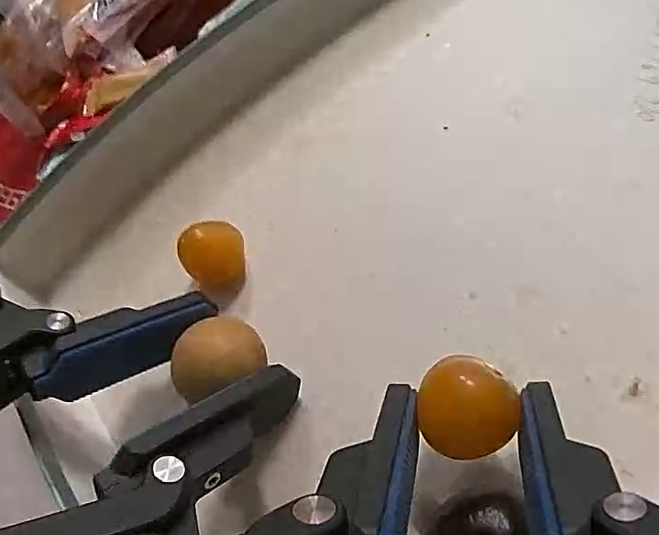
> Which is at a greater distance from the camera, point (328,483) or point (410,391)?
point (410,391)
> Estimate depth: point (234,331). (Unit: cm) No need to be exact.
15
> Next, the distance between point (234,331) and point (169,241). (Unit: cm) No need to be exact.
6
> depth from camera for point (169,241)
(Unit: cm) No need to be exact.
19
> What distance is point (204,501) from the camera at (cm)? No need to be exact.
15
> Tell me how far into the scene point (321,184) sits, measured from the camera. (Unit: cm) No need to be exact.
18
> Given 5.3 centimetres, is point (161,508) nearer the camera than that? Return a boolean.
False
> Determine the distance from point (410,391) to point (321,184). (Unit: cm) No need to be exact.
9
